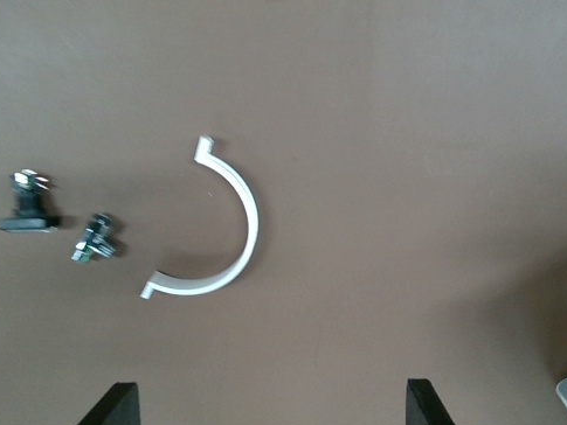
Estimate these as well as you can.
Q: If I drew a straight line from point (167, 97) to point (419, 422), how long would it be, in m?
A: 0.428 m.
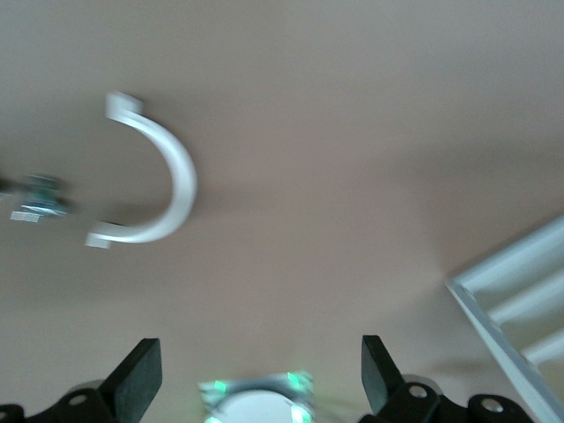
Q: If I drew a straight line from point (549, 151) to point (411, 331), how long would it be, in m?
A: 0.341 m.
